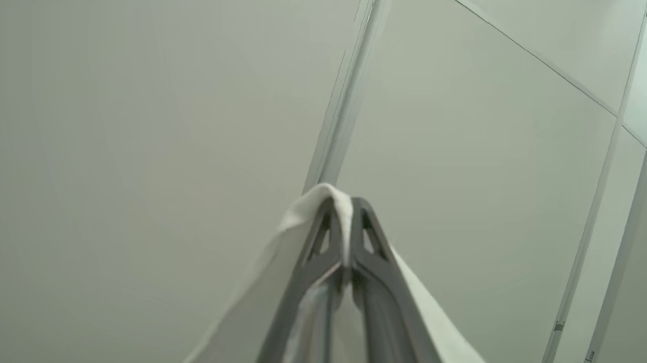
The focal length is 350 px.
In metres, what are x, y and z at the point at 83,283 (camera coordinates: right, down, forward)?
(-0.366, 0.156, 0.562)

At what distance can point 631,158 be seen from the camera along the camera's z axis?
104.8 centimetres

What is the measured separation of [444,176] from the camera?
80.6 centimetres

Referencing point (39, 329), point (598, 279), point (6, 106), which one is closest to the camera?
point (6, 106)

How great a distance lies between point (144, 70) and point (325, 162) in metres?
0.337

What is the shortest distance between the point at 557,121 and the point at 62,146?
44.44 inches

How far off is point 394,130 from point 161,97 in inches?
17.43

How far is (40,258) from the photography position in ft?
1.746

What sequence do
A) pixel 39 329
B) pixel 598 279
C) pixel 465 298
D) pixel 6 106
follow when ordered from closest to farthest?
pixel 6 106, pixel 39 329, pixel 465 298, pixel 598 279

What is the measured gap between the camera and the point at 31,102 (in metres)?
0.486

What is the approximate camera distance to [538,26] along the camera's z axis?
830mm

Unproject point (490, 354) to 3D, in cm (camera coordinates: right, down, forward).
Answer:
(47.5, 49.4, 97.7)

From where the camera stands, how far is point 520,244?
0.951 meters

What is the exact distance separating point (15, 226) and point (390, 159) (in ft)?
2.067

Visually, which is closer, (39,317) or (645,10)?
(39,317)

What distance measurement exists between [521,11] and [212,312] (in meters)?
0.969

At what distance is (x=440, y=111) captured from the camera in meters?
0.767

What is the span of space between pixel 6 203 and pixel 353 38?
604 millimetres

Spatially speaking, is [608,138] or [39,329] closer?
[39,329]

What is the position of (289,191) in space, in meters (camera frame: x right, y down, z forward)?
(-0.064, 0.019, 0.669)

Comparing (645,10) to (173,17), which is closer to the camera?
(173,17)

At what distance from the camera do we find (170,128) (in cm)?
56.5

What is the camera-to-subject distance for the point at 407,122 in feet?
2.429
